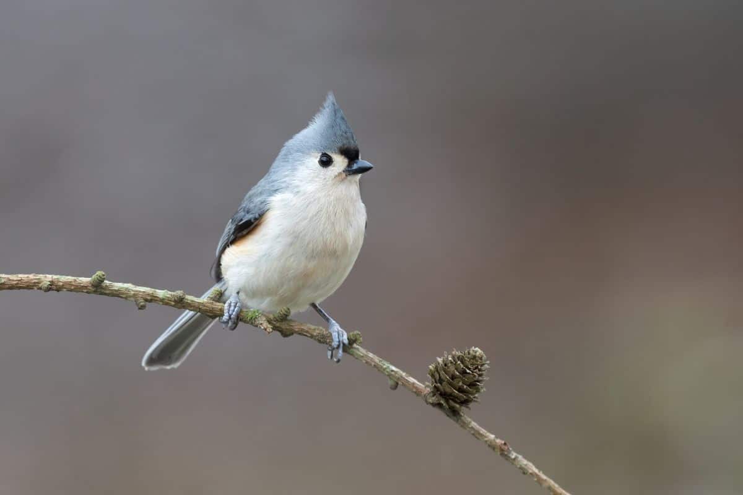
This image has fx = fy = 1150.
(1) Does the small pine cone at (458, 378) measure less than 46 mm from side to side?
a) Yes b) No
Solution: a
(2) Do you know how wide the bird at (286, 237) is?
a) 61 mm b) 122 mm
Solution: a
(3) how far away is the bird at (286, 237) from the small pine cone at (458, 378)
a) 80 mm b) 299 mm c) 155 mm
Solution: c
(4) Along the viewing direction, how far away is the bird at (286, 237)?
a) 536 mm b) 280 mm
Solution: a
